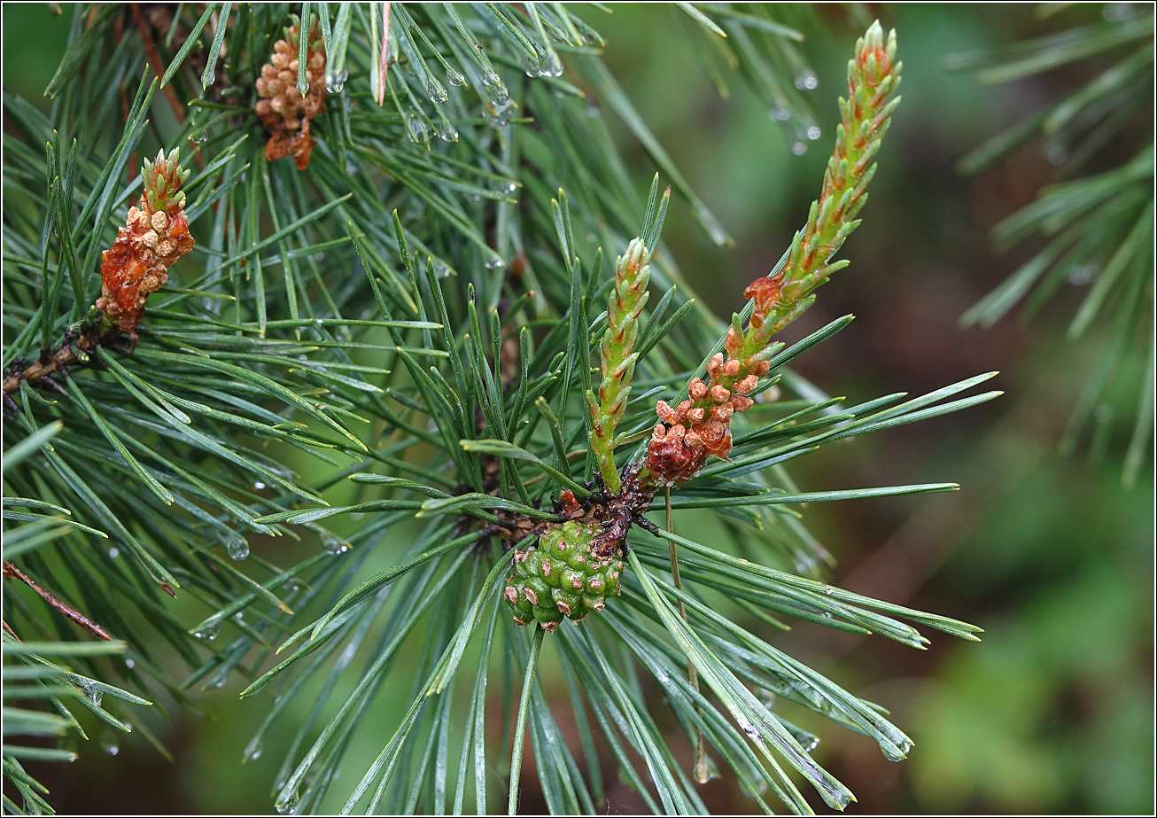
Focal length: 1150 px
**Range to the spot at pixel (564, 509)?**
155 millimeters

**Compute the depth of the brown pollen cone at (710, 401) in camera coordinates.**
141 millimeters

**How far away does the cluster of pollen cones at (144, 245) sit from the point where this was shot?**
149 millimeters

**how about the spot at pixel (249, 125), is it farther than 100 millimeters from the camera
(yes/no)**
yes

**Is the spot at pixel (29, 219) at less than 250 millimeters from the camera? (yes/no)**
yes

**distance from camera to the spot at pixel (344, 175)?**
181 millimeters

